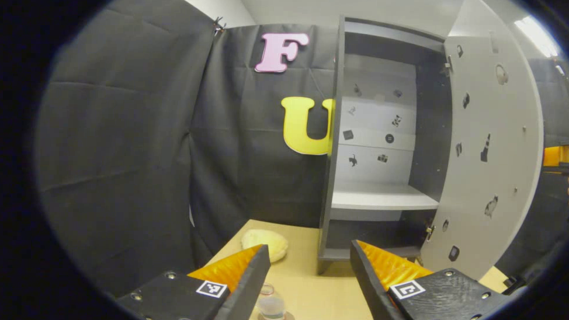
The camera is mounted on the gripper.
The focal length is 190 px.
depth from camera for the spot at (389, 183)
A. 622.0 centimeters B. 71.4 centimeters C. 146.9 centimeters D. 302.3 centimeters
B.
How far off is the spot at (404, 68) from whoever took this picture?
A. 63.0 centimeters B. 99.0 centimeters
A.
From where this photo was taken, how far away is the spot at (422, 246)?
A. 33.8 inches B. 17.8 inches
B.
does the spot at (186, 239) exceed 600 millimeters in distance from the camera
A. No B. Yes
B.
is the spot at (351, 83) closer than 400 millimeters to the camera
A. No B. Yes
A.
